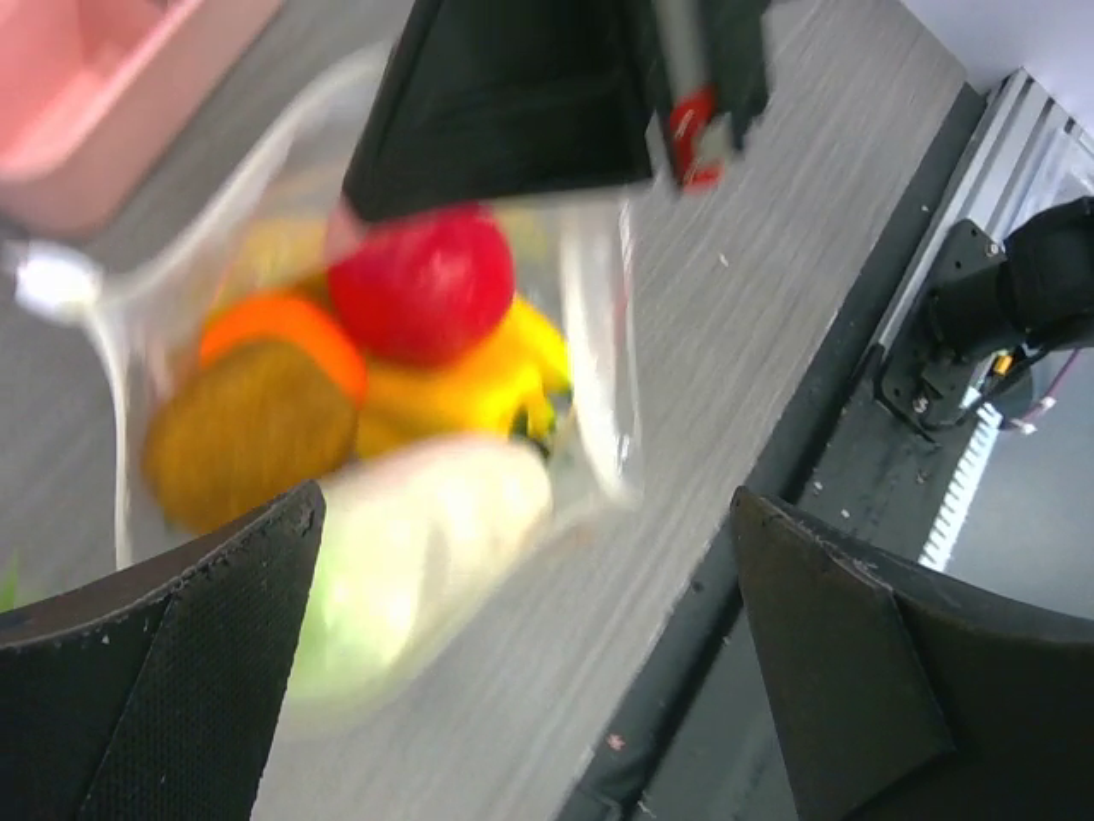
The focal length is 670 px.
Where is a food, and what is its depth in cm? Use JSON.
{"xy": [260, 426], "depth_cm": 19.9}
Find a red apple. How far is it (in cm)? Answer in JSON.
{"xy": [423, 289], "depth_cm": 26.6}
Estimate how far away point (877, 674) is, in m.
0.088
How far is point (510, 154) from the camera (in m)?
0.157
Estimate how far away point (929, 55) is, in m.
0.602
